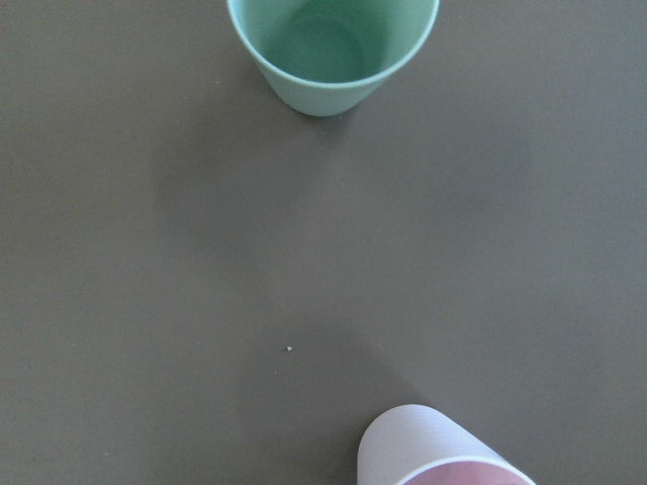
**Depth reading at pixel [117, 69], in mm? Answer in a sentence.**
I'd say 253 mm.

**Looking at this photo, what's the depth of pixel [363, 263], in mm? Tell me briefly.**
Roughly 264 mm from the viewpoint.

**From where this photo was taken, how far away is pixel [297, 235], in mm? Tell me briefly.**
Estimated at 261 mm.

**How far does pixel [280, 202] lie from the point of view of this shot, in mm? Tell me briefly.**
261 mm, roughly.

**What's the camera's distance to pixel [18, 292], in mm? Tell me briefly.**
Roughly 251 mm from the viewpoint.

**what is distance of pixel [412, 182] to the camera
(Unit: mm) Tell me briefly.**
About 266 mm from the camera.

